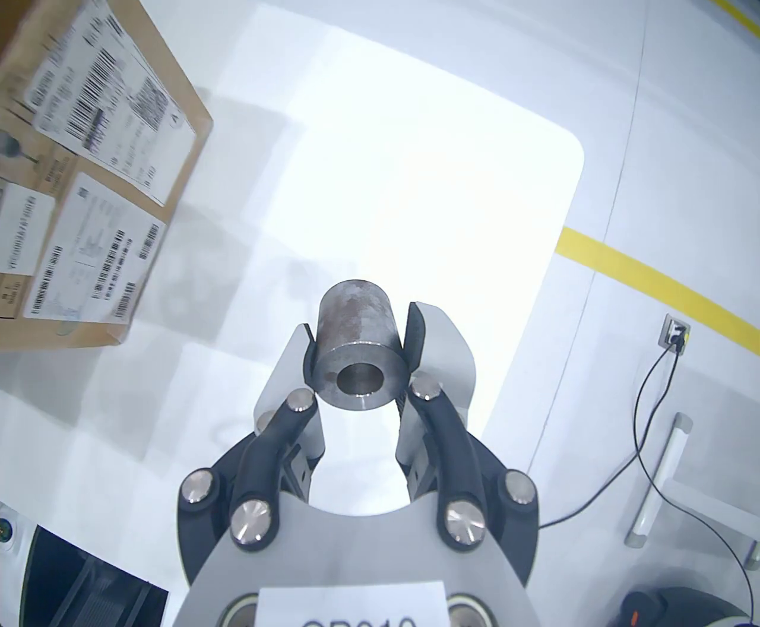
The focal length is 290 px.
1. For my lab report, what is the width of the grey metal cylinder (cm)?
It measures about 3.3 cm.
2. Range to the grey metal cylinder (cm)?
Looks like 10.1 cm.
3. How much length does the grey metal cylinder have (cm)?
Around 5.2 cm long.
4. What is the distance between the camera and the box (cm)?
Approximately 17.6 cm.
